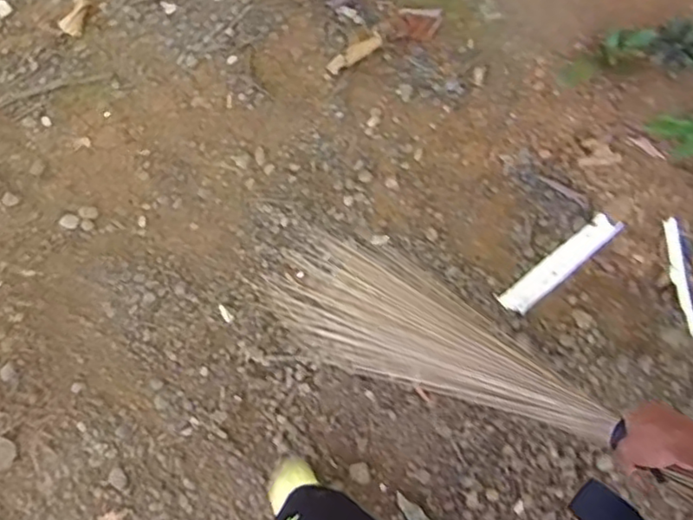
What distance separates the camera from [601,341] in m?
1.56

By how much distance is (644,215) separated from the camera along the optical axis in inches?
66.10

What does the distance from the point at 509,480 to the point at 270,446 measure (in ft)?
1.79

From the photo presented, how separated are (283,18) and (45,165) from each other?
805mm

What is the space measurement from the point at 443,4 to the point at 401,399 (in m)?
1.19

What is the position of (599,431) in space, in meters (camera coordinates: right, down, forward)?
(0.323, 0.218, 0.800)

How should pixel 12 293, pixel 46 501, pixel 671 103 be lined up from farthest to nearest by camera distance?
pixel 671 103
pixel 12 293
pixel 46 501

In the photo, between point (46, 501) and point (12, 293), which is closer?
point (46, 501)

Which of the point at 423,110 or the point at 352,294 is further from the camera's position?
the point at 423,110

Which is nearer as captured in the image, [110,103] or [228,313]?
[228,313]

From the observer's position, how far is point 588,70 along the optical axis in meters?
1.70

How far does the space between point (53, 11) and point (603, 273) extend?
5.662 ft

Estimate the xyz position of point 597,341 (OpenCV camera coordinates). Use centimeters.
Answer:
(62.5, 20.2, 156.4)

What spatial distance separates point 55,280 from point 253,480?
683 millimetres

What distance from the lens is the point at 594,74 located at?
1705 mm

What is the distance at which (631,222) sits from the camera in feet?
5.51

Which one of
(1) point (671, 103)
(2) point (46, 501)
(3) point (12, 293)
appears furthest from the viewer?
(1) point (671, 103)

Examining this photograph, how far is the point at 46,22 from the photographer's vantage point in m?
1.82

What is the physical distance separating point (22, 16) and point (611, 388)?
75.33 inches

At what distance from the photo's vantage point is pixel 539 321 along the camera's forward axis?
1.57 meters

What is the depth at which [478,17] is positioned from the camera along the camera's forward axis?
73.85 inches

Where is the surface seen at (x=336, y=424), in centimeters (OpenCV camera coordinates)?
(-2.3, 37.8, 144.3)

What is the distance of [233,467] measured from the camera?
1.40 metres
